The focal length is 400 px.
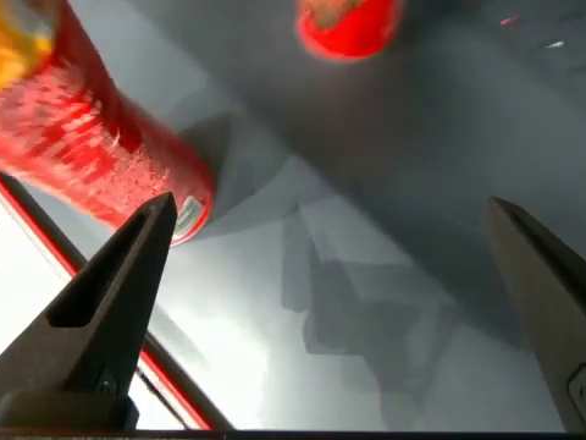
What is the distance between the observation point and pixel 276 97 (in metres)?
0.275

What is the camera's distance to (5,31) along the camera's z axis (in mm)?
95

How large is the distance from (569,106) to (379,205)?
0.142 meters

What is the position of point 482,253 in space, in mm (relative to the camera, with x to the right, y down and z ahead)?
(118, 21, 244)

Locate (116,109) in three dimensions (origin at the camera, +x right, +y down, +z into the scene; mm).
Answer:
(-62, -39, 142)

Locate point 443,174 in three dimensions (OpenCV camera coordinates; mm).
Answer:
(98, -30, 256)

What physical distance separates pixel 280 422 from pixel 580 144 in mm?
254

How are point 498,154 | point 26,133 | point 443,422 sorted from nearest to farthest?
1. point 26,133
2. point 443,422
3. point 498,154

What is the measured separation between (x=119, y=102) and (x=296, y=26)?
0.184 m

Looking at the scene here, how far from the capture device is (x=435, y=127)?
262mm

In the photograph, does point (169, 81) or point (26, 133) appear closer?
point (26, 133)

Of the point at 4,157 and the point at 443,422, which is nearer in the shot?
the point at 4,157

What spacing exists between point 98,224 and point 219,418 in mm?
142

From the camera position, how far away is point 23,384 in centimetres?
6.7

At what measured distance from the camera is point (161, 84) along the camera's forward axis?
28.0 centimetres

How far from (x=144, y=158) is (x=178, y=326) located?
0.118 metres

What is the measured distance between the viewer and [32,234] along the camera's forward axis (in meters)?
0.259

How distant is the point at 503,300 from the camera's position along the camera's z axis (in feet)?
0.780

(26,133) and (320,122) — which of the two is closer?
(26,133)

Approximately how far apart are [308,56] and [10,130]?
21.0 centimetres

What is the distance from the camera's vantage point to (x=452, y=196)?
0.253 meters

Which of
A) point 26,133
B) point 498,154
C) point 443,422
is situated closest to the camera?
point 26,133

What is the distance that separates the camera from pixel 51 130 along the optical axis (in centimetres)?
12.2
